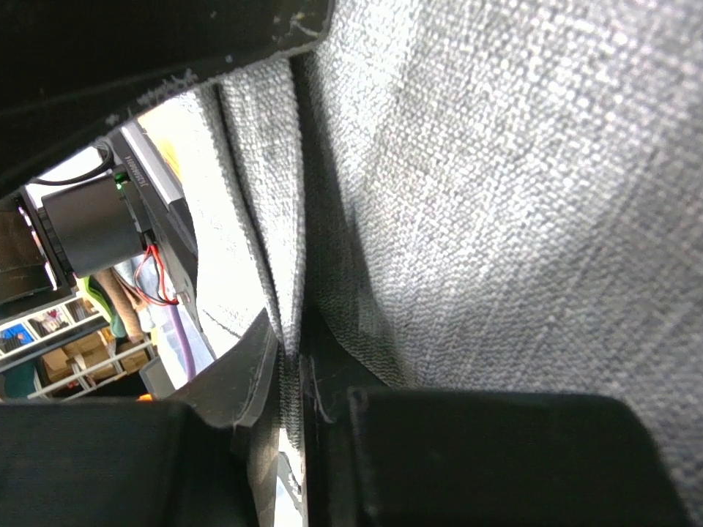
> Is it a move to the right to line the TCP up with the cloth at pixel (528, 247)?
Yes.
